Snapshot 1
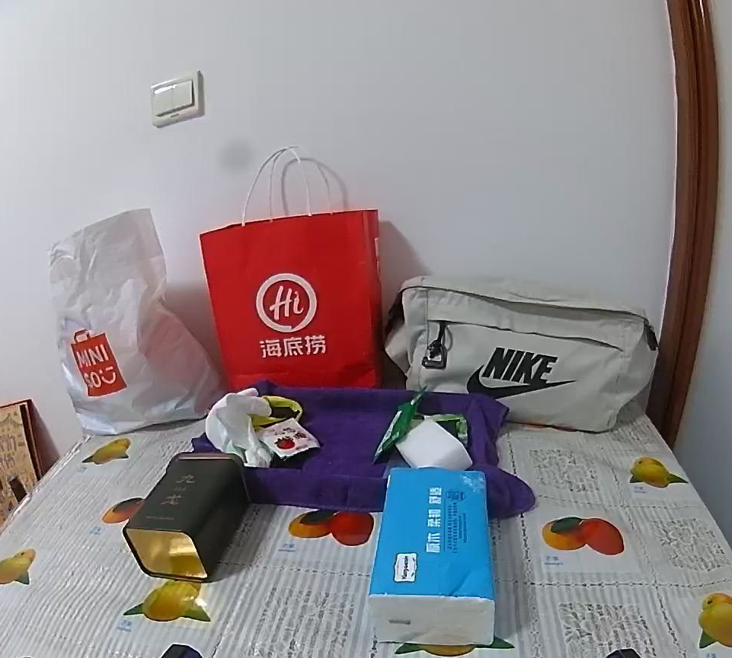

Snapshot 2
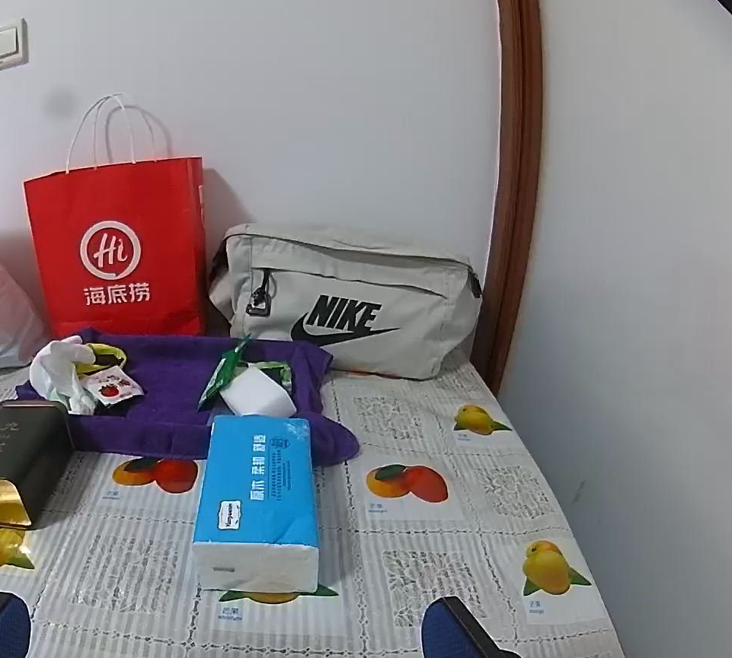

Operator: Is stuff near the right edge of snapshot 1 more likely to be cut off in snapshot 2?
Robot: no
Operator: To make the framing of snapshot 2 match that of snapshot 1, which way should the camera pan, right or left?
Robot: left
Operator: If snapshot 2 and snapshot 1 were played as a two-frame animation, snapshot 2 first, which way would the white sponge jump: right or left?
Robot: right
